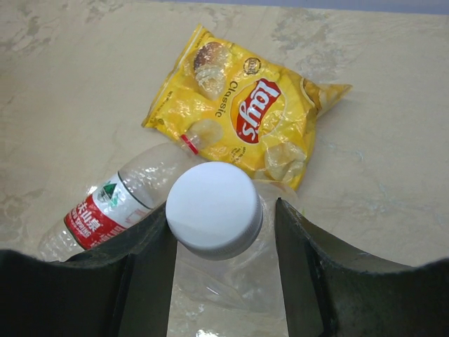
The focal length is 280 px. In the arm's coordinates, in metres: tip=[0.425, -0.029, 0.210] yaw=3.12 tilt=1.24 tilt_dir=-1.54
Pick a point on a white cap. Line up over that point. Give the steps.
White cap: at (214, 213)
Going straight down, the gripper lands at: (227, 205)
Gap right in the picture ≈ 0.001 m
Gap up in the picture ≈ -0.013 m
Picture right, in the arm's axes = (cos(yaw), sin(yaw)) = (cos(3.12), sin(3.12)) = (-1.000, 0.022)
Picture up, in the arm's axes = (-sin(yaw), cos(yaw)) = (-0.022, -1.000)
Move = gap right × picture right + gap up × picture up = 0.001 × (-1.000, 0.022) + (-0.013) × (-0.022, -1.000) = (-0.001, 0.013) m
Goal = tip + move = (0.425, -0.029) + (-0.001, 0.013) = (0.424, -0.016) m
Distance to move = √((-0.001)² + 0.013²) = 0.013 m
Lined up already (within 0.02 m)? 0.013 < 0.02, so yes
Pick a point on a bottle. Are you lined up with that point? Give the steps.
Bottle: at (141, 185)
Going straight down, the gripper lands at: (227, 205)
Gap right in the picture ≈ -0.123 m
Gap up in the picture ≈ 0.061 m
Picture right, in the arm's axes = (cos(yaw), sin(yaw)) = (cos(3.12), sin(3.12)) = (-1.000, 0.022)
Picture up, in the arm's axes = (-sin(yaw), cos(yaw)) = (-0.022, -1.000)
Move = gap right × picture right + gap up × picture up = -0.123 × (-1.000, 0.022) + 0.061 × (-0.022, -1.000) = (0.122, -0.064) m
Goal = tip + move = (0.425, -0.029) + (0.122, -0.064) = (0.547, -0.093) m
Distance to move = √(0.122² + (-0.064)²) = 0.138 m
Lined up (within 0.02 m)? 0.138 ≥ 0.02, so no
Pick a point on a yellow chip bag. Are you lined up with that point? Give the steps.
Yellow chip bag: at (248, 103)
Going straight down, the gripper lands at: (227, 205)
Gap right in the picture ≈ 0.000 m
Gap up in the picture ≈ 0.167 m
Picture right, in the arm's axes = (cos(yaw), sin(yaw)) = (cos(3.12), sin(3.12)) = (-1.000, 0.022)
Picture up, in the arm's axes = (-sin(yaw), cos(yaw)) = (-0.022, -1.000)
Move = gap right × picture right + gap up × picture up = 0.000 × (-1.000, 0.022) + 0.167 × (-0.022, -1.000) = (-0.004, -0.167) m
Goal = tip + move = (0.425, -0.029) + (-0.004, -0.167) = (0.421, -0.196) m
Distance to move = √((-0.004)² + (-0.167)²) = 0.167 m
Lined up (within 0.02 m)? 0.167 ≥ 0.02, so no
